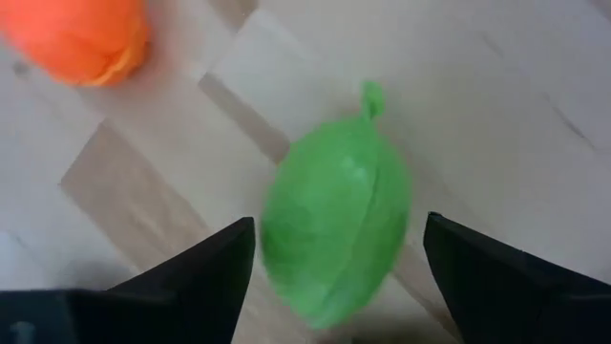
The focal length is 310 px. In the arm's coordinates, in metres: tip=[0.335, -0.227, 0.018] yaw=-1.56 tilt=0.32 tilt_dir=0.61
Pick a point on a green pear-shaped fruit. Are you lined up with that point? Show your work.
Green pear-shaped fruit: pixel (333, 225)
Spot straight below the gripper: (336, 229)
Gap right in the picture ~ 0.001 m
Gap up in the picture ~ 0.006 m
Picture right, in the arm's axes = (cos(yaw), sin(yaw)) = (cos(-1.56), sin(-1.56)) = (0.011, -1.000)
Picture up, in the arm's axes = (-sin(yaw), cos(yaw)) = (1.000, 0.011)
Move = gap right * picture right + gap up * picture up = 0.001 * (0.011, -1.000) + 0.006 * (1.000, 0.011) = (0.006, -0.001) m
New position = tip + move = (0.335, -0.227) + (0.006, -0.001) = (0.341, -0.228) m
Distance to move = sqrt(0.006**2 + (-0.001)**2) = 0.006 m
Lined up (within 0.02 m)? 0.006 < 0.02, so yes
